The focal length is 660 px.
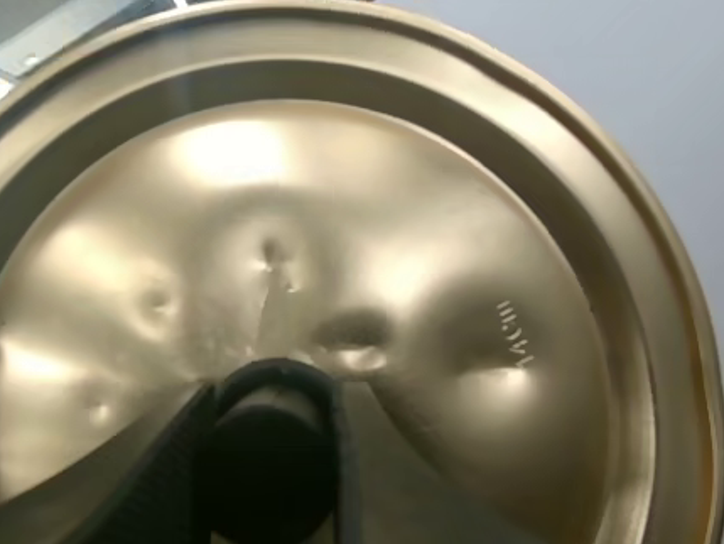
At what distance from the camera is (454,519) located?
2.84 inches

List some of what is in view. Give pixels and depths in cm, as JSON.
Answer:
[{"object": "lid", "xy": [348, 181], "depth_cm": 14.0}]

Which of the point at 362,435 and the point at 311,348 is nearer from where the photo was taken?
the point at 362,435

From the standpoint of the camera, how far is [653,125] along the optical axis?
54.7 cm

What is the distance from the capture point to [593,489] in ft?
0.452

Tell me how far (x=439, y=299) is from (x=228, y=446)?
5.3cm

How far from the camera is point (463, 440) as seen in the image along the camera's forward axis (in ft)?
0.450

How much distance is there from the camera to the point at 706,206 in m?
0.550

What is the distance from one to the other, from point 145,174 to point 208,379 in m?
0.046

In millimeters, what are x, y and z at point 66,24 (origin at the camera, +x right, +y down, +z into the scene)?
(-1456, -1219, 3129)

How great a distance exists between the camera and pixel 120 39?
13.6 cm

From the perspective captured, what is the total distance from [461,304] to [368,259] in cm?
2.2

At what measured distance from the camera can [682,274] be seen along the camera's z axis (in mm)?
130

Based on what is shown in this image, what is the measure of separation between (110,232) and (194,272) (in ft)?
0.068

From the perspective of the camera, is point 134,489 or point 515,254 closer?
point 134,489

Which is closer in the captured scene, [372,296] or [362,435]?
[362,435]

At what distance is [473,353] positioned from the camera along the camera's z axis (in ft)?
0.452

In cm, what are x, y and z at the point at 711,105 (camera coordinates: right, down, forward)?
(29.3, -14.0, 54.9)
